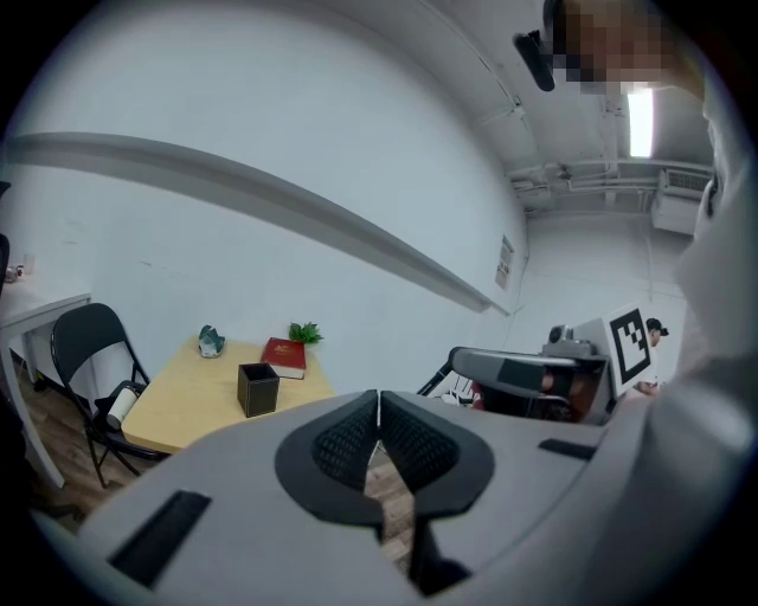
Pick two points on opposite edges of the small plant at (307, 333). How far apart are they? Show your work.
True size ≈ 17.0 cm
Opposite edges: (288, 333), (320, 333)
Apparent size = 320 - 288 = 32 px
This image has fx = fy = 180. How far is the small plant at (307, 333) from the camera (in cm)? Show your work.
Distance from the camera = focal length · true size / apparent size = 180 · 17.0 / 32 = 95.6 cm
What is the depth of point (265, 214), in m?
0.71
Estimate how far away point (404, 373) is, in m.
1.41
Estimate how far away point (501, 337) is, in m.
2.49
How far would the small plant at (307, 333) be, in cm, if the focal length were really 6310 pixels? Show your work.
Distance from the camera = focal length · true size / apparent size = 6310 · 17.0 / 32 = 3352.2 cm
